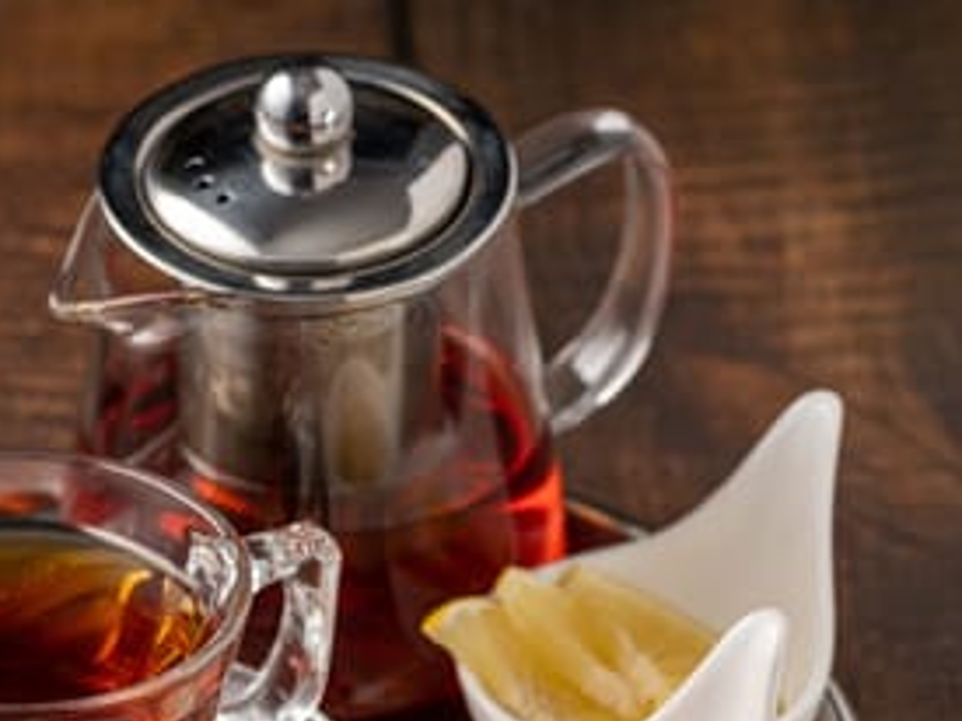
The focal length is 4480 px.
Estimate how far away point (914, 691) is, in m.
0.97
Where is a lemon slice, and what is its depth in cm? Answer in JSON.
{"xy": [571, 649], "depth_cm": 93.0}
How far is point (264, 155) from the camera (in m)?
0.91
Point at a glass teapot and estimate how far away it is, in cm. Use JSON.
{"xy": [358, 330], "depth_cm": 91.7}
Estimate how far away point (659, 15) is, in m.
1.22
